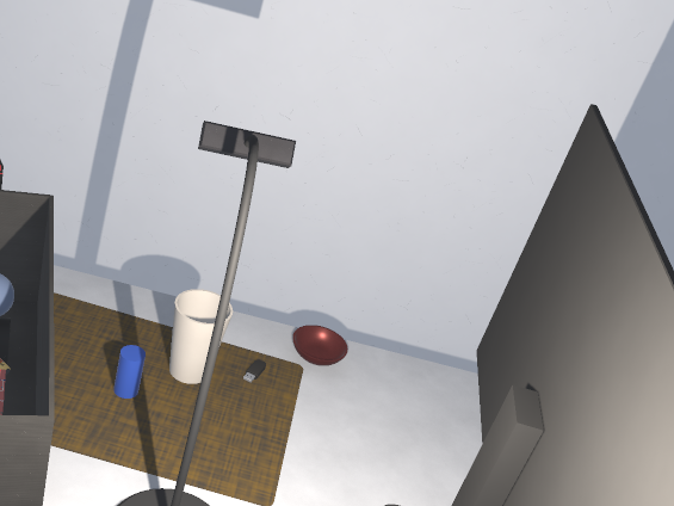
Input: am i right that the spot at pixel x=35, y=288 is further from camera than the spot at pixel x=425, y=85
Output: No.
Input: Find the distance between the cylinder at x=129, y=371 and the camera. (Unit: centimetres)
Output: Roughly 102.8 cm from the viewpoint.
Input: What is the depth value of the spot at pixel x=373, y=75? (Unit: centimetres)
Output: About 143.9 cm from the camera.
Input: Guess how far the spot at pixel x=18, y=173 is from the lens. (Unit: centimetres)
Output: Depth: 155.9 cm.
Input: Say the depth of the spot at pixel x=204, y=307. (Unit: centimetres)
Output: Close to 111.2 cm.
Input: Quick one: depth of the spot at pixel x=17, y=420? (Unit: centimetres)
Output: 75.1 cm or so.
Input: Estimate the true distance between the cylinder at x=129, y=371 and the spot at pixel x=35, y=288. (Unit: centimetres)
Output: Estimated: 21.4 cm.
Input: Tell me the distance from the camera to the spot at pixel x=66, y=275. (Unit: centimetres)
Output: Estimated at 122.8 cm.
